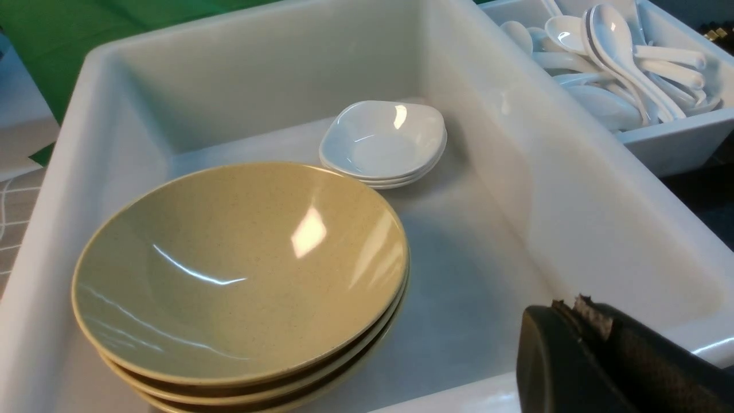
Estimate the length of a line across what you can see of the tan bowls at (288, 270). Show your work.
True size ≈ 21.3 cm
Edge pixels: (72, 294), (407, 257)
Size in the image = √((407 − 72)² + (294 − 257)²) = 337 px
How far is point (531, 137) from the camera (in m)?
0.423
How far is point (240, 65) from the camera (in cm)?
60.5
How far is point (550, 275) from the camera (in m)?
0.434
